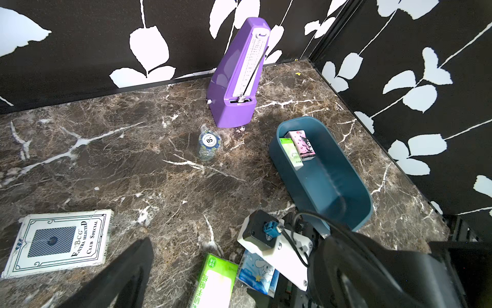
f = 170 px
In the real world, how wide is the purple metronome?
About 9.5 centimeters.
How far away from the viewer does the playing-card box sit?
About 22.1 centimeters.
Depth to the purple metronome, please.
About 34.5 centimeters.
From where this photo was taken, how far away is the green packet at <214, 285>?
About 24.7 centimeters.
